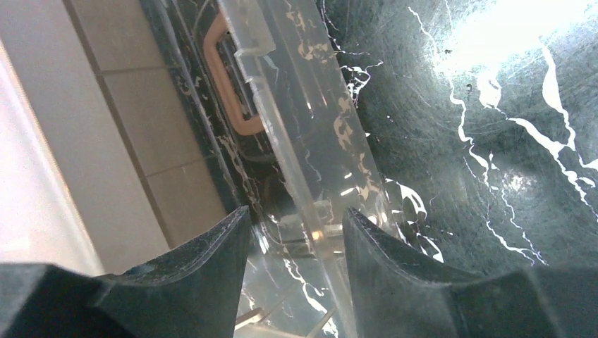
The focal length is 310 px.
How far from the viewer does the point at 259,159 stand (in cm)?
32.8

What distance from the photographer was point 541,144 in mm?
167

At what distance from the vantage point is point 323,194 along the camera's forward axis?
284mm

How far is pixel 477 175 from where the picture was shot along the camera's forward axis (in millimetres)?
193

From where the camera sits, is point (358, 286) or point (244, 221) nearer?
point (358, 286)

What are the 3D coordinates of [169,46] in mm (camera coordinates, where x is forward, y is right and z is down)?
(370, -158, -154)

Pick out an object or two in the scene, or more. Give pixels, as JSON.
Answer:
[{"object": "smoky clear lid", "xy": [311, 141]}]

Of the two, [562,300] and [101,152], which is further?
[101,152]

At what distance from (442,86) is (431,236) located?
0.108 meters

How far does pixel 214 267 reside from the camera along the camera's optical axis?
0.086 metres

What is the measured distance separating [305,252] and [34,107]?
0.874ft

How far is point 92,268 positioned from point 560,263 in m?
0.321

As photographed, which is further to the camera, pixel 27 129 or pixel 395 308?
pixel 27 129

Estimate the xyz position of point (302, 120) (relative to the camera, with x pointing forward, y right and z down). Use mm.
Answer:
(273, 3, -46)

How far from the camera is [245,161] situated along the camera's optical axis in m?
0.345

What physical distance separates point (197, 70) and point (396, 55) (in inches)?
9.38

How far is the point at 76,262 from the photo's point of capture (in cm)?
23.6

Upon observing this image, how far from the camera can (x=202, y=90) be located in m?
0.357
